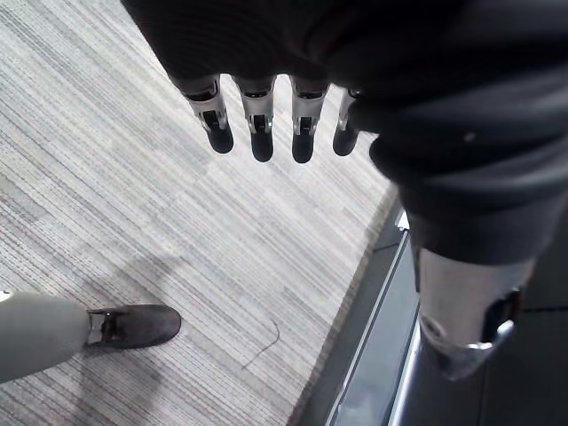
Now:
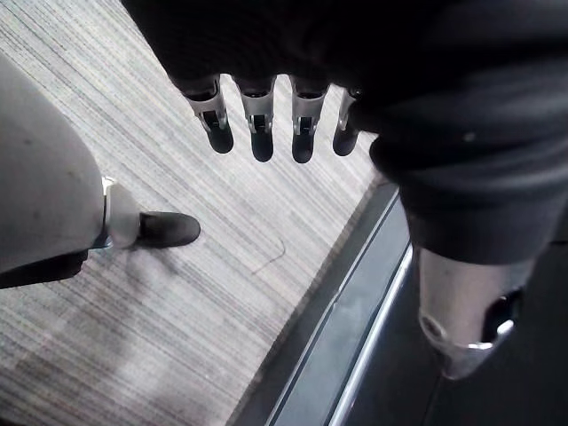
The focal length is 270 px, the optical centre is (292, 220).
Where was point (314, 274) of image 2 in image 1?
[314, 361]
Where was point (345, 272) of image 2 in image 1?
[349, 361]
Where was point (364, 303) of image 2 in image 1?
[374, 400]
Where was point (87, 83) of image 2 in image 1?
[67, 173]
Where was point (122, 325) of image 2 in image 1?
out of view
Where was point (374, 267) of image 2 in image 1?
[382, 351]
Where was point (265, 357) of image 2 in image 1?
out of view
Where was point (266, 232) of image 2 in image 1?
[257, 315]
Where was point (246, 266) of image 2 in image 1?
[235, 359]
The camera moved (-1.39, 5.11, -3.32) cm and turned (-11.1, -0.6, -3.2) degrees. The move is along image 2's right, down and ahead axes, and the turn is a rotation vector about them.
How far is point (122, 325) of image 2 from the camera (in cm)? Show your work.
Match in image 1: out of view, so can't triangulate
Depth ≈ 47.0 cm
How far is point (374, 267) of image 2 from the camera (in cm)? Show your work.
Match in image 1: (382, 351)
Lens distortion: small
With the camera's turn undone = (382, 351) rotated by (11.1, 0.6, 3.2) degrees = (373, 296)
Shift in y = 296 - 267 = 29 px
Pixels from centre = 296 - 220 = 76 px
Depth = (focal length * move down - pixels from centre * move ahead) / shift = (270 * 5.11 - 76 * (-3.32)) / 29 = (1379.7 - (-252.32)) / 29 = 1632.02 / 29 = 56.3 cm
